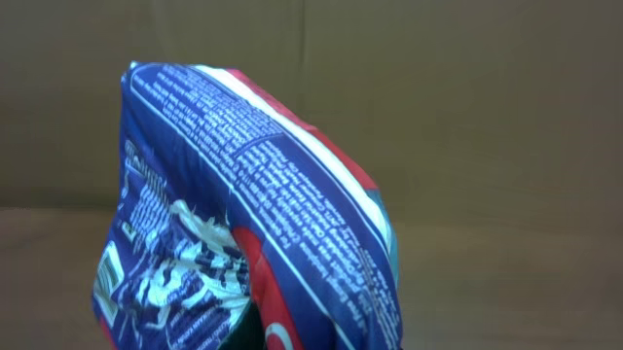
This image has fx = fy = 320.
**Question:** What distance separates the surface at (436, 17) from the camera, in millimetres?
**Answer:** 300 millimetres

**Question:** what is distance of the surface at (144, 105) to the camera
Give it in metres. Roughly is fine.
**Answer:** 0.09 metres

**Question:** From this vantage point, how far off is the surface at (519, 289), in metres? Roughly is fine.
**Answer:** 0.41 metres

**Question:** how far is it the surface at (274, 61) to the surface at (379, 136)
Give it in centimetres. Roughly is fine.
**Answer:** 16 centimetres

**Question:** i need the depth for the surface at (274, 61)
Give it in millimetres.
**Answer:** 334 millimetres

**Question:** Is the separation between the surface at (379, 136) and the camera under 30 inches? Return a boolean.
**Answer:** true

